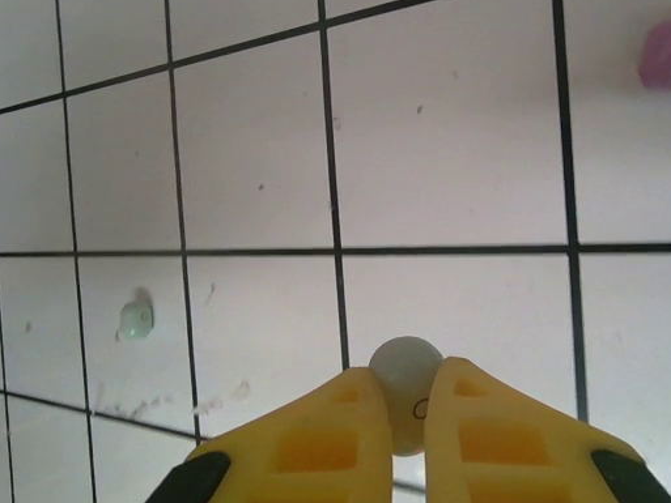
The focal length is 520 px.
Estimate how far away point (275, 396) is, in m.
0.249
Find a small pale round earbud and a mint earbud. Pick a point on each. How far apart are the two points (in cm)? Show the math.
Small pale round earbud: pixel (407, 375), depth: about 8.8 cm
Mint earbud: pixel (136, 319), depth: about 28.0 cm
Offset in the image plane: about 14.7 cm
Depth offset = 28.0 - 8.8 = 19.2 cm
Distance = sqrt(offset in the image plane^2 + depth offset^2) = sqrt(14.7^2 + 19.2^2) = 24.2 cm
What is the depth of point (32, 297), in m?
0.349
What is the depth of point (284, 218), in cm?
24.1
